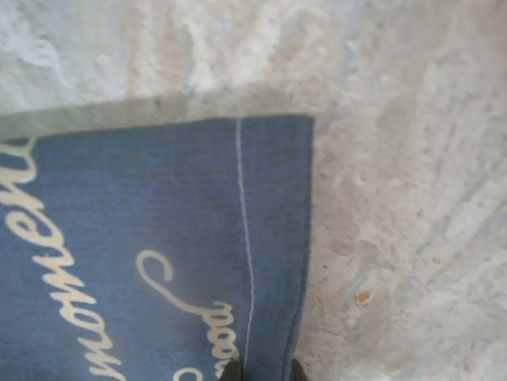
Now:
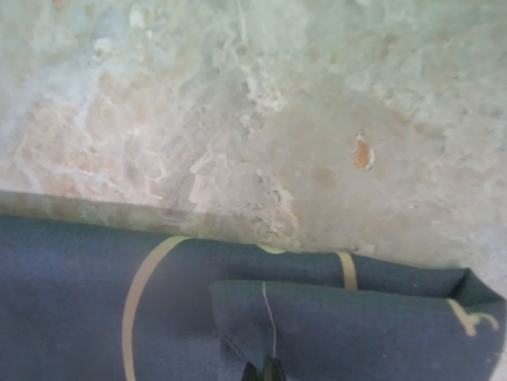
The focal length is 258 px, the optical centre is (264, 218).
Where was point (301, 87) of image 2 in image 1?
out of view
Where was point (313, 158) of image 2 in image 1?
out of view
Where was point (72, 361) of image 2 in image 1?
out of view
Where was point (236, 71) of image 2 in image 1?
out of view
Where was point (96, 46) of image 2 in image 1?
out of view
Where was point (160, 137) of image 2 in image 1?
out of view
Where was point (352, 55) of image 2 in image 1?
out of view
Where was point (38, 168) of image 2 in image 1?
out of view
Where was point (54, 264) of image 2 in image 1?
out of view
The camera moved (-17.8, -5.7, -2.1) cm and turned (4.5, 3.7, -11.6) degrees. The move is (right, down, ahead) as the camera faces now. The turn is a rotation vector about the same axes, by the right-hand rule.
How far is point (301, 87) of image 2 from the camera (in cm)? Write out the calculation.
Same point in image 1: out of view, so can't triangulate
Depth by eye ≈ 9.3 cm
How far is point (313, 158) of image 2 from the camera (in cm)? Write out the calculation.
Same point in image 1: out of view, so can't triangulate
Depth by eye ≈ 9.7 cm
